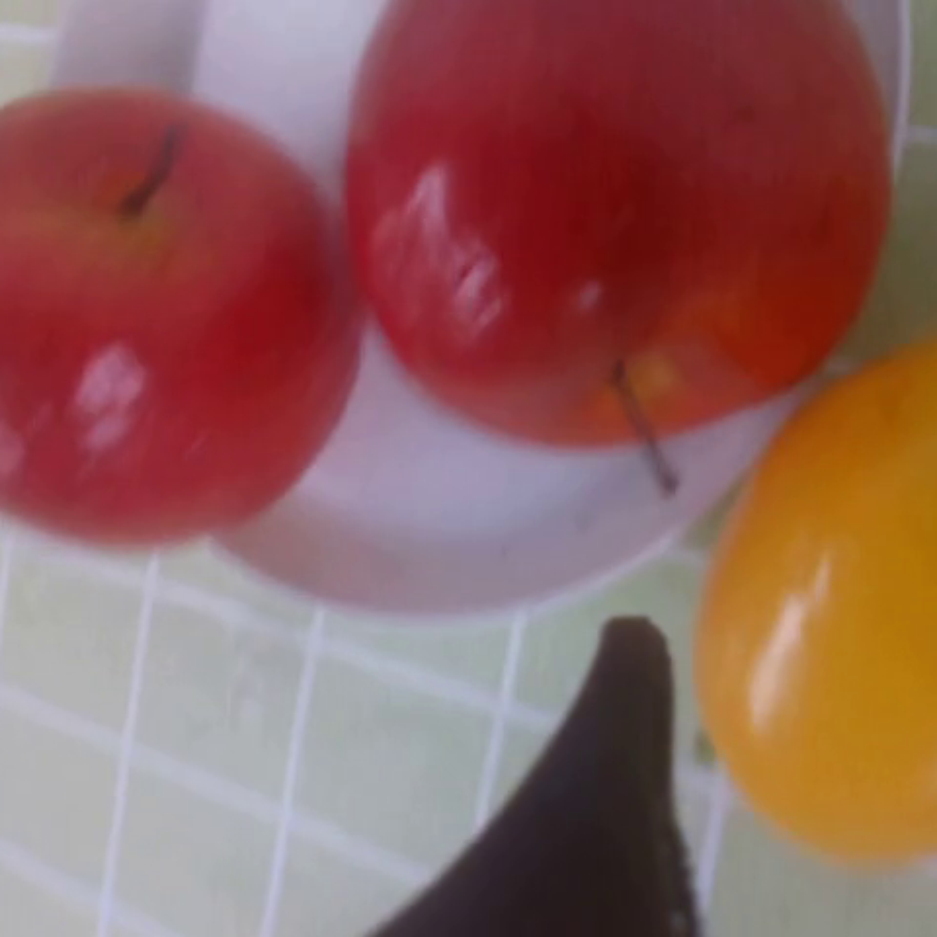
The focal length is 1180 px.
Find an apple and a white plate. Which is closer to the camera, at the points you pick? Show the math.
Apple: pixel (164, 332), depth ~ 19.2 cm
White plate: pixel (422, 516), depth ~ 26.2 cm
Depths: 19.2 < 26.2
Closer: apple
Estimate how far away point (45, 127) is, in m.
0.21
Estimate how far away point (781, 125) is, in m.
0.16
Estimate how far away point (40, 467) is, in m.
0.20
